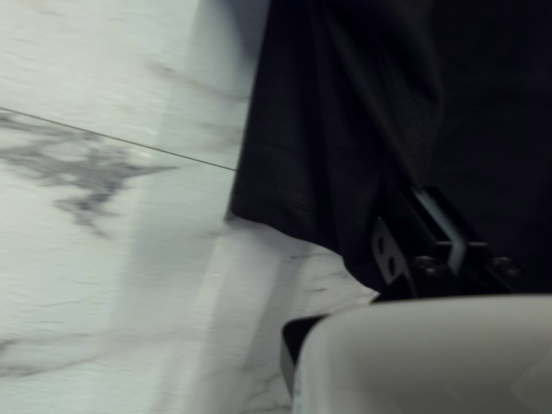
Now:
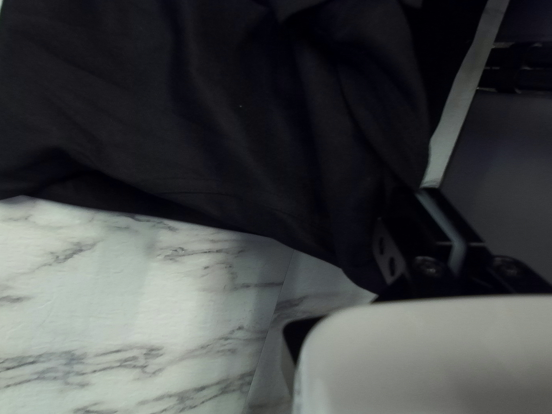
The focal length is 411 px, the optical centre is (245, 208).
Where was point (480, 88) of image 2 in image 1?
out of view
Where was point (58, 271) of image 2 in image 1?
hidden
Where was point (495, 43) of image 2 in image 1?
out of view
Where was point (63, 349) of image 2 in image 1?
hidden
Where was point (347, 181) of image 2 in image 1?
moved
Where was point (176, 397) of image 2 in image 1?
out of view
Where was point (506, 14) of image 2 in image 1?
out of view
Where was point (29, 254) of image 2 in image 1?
hidden
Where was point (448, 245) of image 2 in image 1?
on the gripper
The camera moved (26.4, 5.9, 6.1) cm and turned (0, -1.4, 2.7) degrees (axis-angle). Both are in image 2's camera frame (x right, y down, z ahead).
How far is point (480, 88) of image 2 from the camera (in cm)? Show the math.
In image 1: out of view, so can't triangulate
Depth by eye ≈ 43.1 cm
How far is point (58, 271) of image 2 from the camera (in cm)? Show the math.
In image 1: hidden, so can't triangulate
Depth by eye ≈ 29.4 cm
